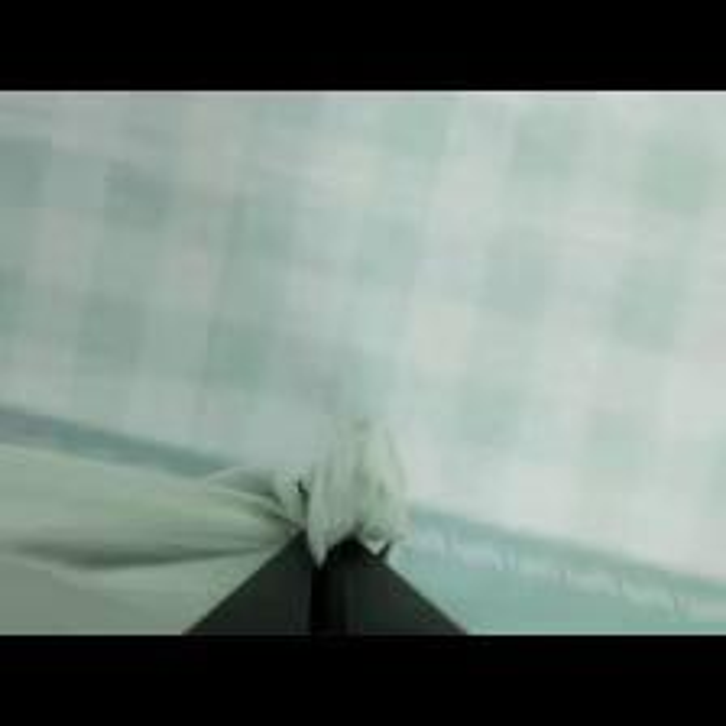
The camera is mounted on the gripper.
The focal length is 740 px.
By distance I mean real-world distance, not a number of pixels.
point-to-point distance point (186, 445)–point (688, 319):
12.6 inches
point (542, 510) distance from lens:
18.2 inches
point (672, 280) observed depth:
17.8 inches
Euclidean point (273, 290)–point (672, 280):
9.6 inches
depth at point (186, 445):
18.7 inches
